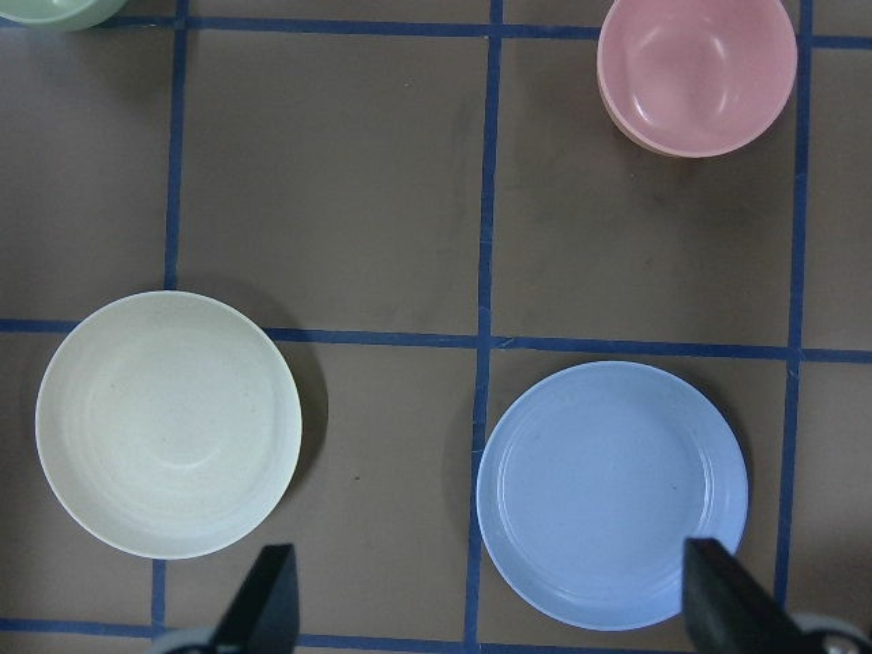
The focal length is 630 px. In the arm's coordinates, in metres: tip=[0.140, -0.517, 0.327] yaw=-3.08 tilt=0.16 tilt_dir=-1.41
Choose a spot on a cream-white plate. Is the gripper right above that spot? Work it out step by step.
Cream-white plate: pixel (166, 424)
Going straight down, the gripper lands at: (463, 422)
Offset right in the picture ≈ -0.232 m
Offset up in the picture ≈ 0.003 m
Picture right, in the arm's axes = (cos(yaw), sin(yaw)) = (cos(-3.08), sin(-3.08)) = (-0.998, -0.062)
Picture up, in the arm's axes = (-sin(yaw), cos(yaw)) = (0.062, -0.998)
Move = offset right × picture right + offset up × picture up = -0.232 × (-0.998, -0.062) + 0.003 × (0.062, -0.998) = (0.232, 0.011) m
Target = tip + move = (0.140, -0.517) + (0.232, 0.011) = (0.372, -0.506) m
Length of the move = √(0.232² + 0.011²) = 0.232 m
Lined up (within 0.02 m)? 0.232 ≥ 0.02, so no
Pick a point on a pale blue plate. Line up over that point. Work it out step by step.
Pale blue plate: pixel (613, 493)
Going straight down, the gripper lands at: (463, 422)
Offset right in the picture ≈ 0.114 m
Offset up in the picture ≈ -0.057 m
Picture right, in the arm's axes = (cos(yaw), sin(yaw)) = (cos(-3.08), sin(-3.08)) = (-0.998, -0.062)
Picture up, in the arm's axes = (-sin(yaw), cos(yaw)) = (0.062, -0.998)
Move = offset right × picture right + offset up × picture up = 0.114 × (-0.998, -0.062) + (-0.057) × (0.062, -0.998) = (-0.117, 0.050) m
Target = tip + move = (0.140, -0.517) + (-0.117, 0.050) = (0.023, -0.467) m
Length of the move = √((-0.117)² + 0.050²) = 0.127 m
Already lined up (within 0.02 m)? 0.127 ≥ 0.02, so no
